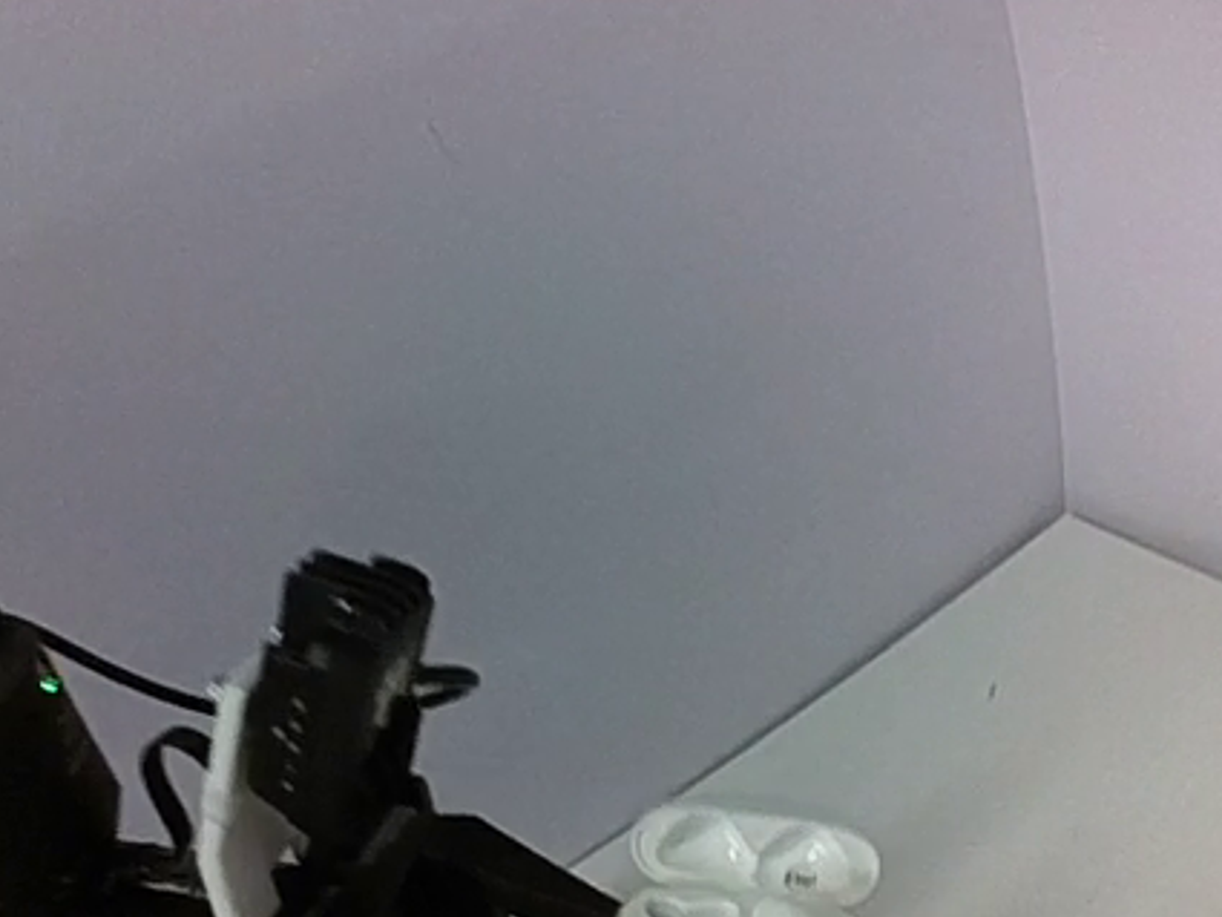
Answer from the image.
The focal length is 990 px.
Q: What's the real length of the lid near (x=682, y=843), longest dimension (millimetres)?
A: 56 millimetres
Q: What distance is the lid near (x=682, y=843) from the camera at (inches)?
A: 8.4 inches
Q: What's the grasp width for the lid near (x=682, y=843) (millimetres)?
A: 17 millimetres
